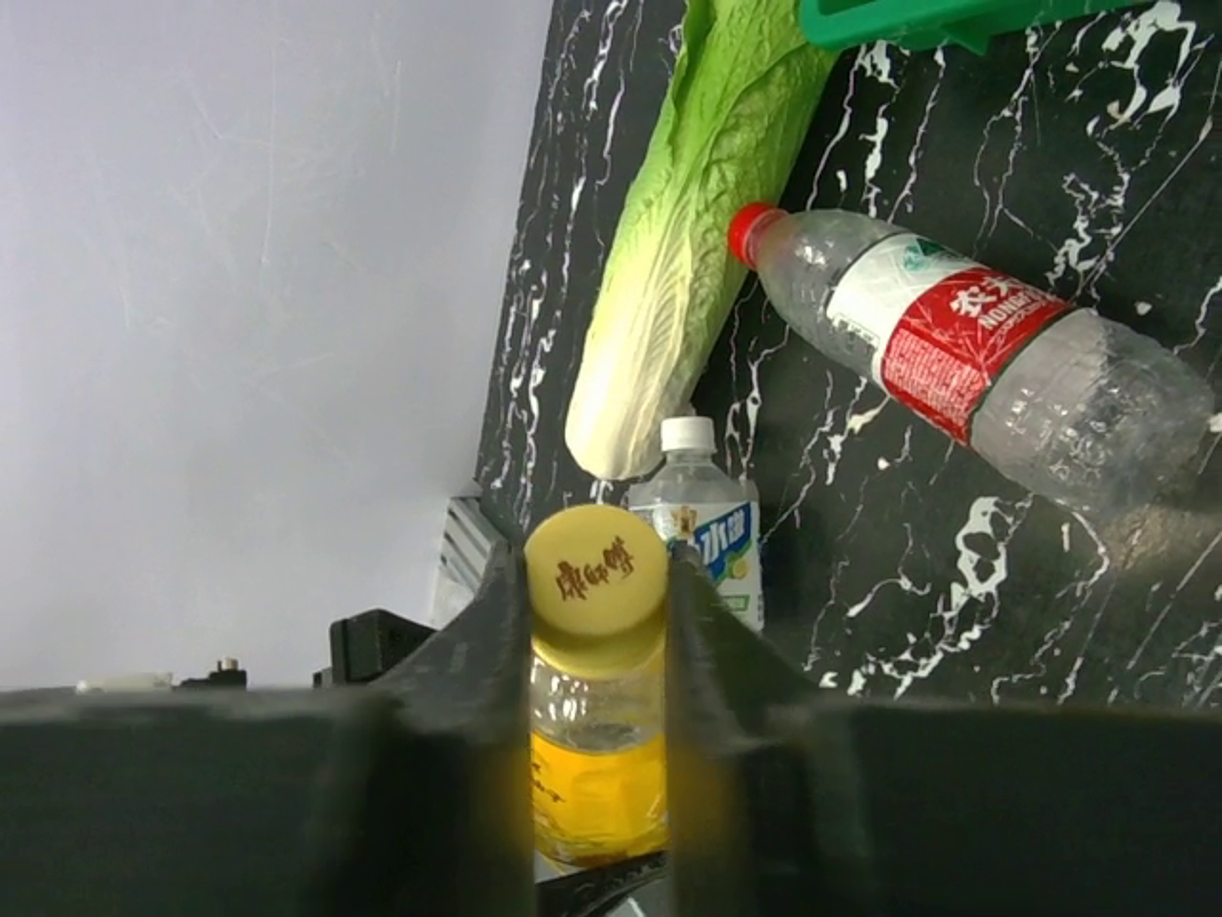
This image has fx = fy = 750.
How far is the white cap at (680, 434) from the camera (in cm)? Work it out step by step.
True size ≈ 2.9 cm
Edge pixels: (661, 434), (713, 434)
Apparent size = 713 − 661 = 52 px
Depth = focal length × true size / apparent size = 750 × 2.9 / 52 = 41.8 cm
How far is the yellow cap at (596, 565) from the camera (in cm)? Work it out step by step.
True size ≈ 3.0 cm
Edge pixels: (596, 505), (596, 677)
Apparent size = 677 − 505 = 172 px
Depth = focal length × true size / apparent size = 750 × 3.0 / 172 = 13.1 cm
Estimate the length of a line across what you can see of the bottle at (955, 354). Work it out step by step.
True size ≈ 5.8 cm
Edge pixels: (925, 419), (994, 272)
Apparent size = √((994 − 925)² + (419 − 272)²) = 162 px
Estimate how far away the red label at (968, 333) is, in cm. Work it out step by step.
True size ≈ 5.6 cm
Edge pixels: (912, 408), (1009, 280)
Apparent size = √((1009 − 912)² + (408 − 280)²) = 161 px
Depth = focal length × true size / apparent size = 750 × 5.6 / 161 = 26.1 cm
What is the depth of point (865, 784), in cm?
4.0
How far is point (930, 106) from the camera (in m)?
0.343
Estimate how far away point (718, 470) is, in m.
0.423
